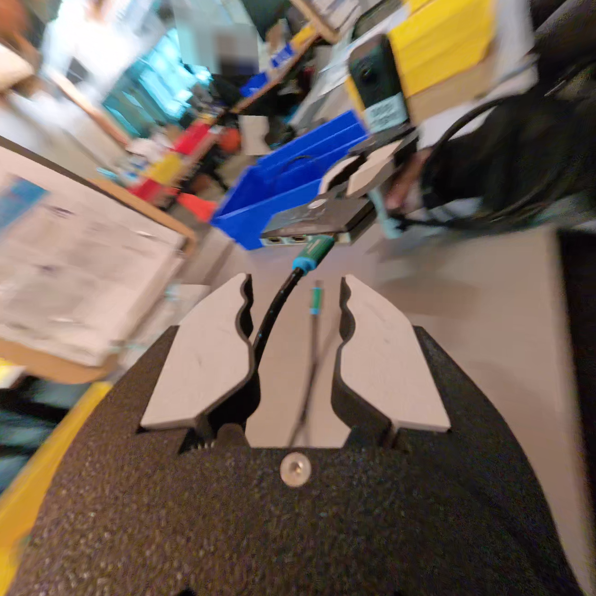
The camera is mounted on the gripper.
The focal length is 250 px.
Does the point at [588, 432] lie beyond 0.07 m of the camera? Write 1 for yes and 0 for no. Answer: 1
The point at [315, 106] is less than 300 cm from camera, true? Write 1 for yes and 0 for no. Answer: 1
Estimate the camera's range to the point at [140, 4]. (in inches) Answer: 171.5 in.
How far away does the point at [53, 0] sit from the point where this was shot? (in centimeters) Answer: 323.2 cm.
